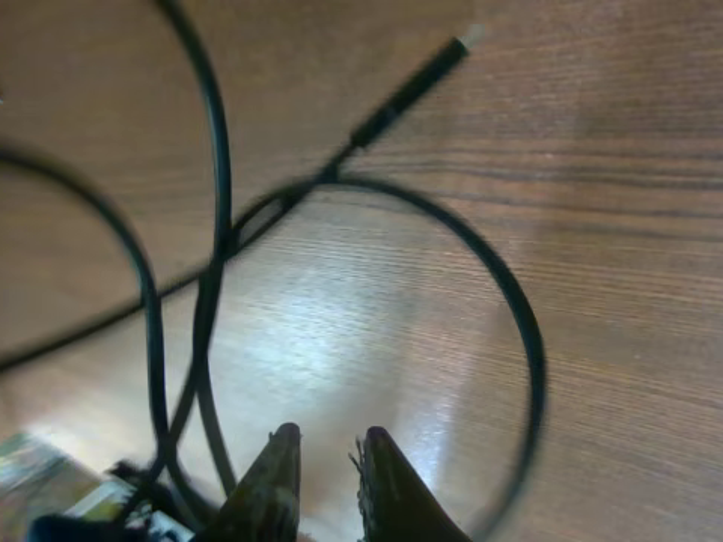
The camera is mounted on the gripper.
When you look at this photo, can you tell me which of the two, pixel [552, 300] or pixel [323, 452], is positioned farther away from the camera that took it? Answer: Pixel [323, 452]
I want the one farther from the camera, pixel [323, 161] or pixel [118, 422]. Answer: Pixel [118, 422]
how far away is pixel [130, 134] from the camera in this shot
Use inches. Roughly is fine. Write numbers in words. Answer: Thirteen inches
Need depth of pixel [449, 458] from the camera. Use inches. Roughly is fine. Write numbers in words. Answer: Eleven inches
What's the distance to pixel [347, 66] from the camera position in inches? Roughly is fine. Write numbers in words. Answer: Nine inches
